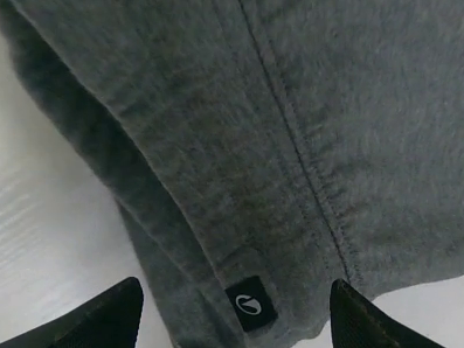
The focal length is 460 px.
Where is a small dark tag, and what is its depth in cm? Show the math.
Pixel: (249, 300)
Edges: (235, 312), (268, 297)
Size in the image = sqrt((268 - 235)^2 + (312 - 297)^2) = 36 px
True size: about 1.4 cm
Distance from the camera = focal length * true size / size in the image = 460 * 1.4 / 36 = 17.9 cm
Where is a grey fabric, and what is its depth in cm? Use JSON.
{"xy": [385, 120], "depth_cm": 17.8}
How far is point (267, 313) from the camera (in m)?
0.176
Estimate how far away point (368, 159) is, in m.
0.181
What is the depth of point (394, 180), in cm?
18.9
